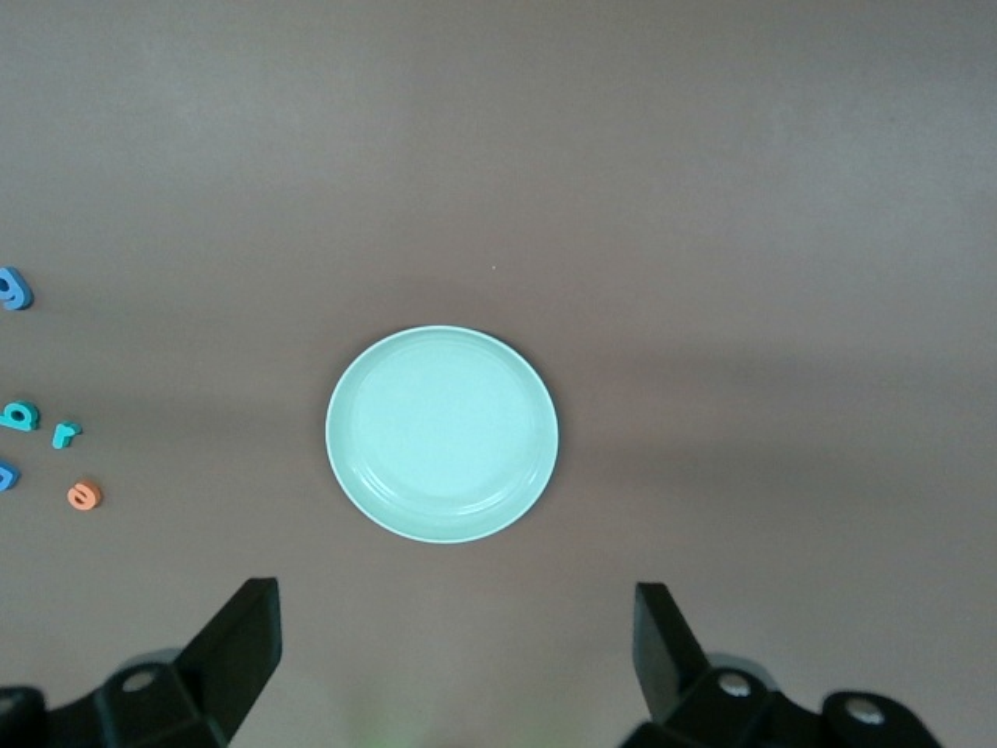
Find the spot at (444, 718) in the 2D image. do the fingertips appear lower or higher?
Higher
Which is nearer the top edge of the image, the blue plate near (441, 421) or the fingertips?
The blue plate near (441, 421)
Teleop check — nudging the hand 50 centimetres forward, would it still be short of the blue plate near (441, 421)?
No
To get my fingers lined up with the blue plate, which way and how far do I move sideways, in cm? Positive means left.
3.9
